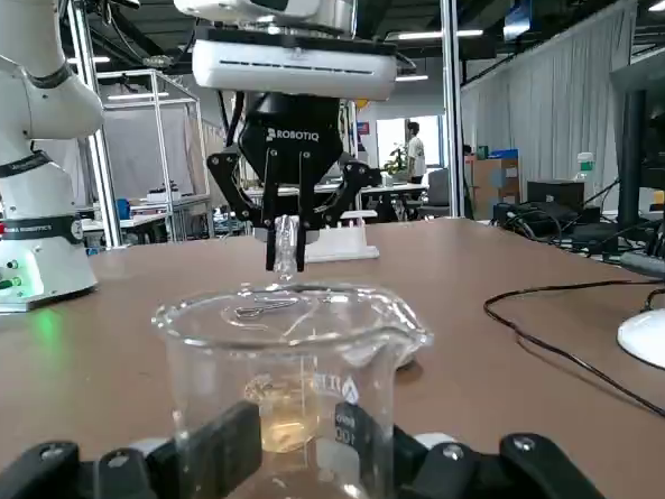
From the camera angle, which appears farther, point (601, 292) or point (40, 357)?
point (601, 292)

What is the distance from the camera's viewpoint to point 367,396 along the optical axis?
123 millimetres

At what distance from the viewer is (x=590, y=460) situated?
28.0 cm

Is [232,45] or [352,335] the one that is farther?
[232,45]

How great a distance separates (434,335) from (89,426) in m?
0.352

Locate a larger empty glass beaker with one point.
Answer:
(293, 393)

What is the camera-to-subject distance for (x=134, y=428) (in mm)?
351

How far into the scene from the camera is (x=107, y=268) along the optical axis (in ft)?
3.505

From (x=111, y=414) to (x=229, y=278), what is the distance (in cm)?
48.0

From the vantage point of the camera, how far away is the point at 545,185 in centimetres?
130.0

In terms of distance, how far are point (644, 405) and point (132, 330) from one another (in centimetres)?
57.5

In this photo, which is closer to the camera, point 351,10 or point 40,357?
point 351,10

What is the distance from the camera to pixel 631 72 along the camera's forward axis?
1.096 meters

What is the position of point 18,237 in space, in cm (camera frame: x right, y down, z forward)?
(-54.1, -2.1, 73.7)

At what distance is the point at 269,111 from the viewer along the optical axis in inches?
11.84

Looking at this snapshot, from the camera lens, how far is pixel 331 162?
13.14 inches

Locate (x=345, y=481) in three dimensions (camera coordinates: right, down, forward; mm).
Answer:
(4, 66, 123)

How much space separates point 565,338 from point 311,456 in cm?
43.2
